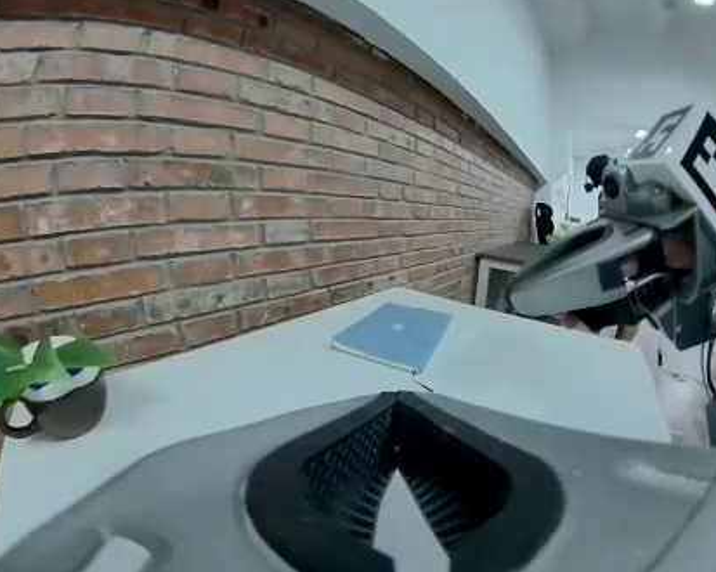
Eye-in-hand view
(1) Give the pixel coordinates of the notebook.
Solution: 394,333
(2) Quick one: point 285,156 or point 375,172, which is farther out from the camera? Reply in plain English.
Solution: Point 375,172, it's more distant.
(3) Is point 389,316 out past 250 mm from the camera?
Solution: Yes.
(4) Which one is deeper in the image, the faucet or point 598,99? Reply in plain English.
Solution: I don't see any faucet in this image.
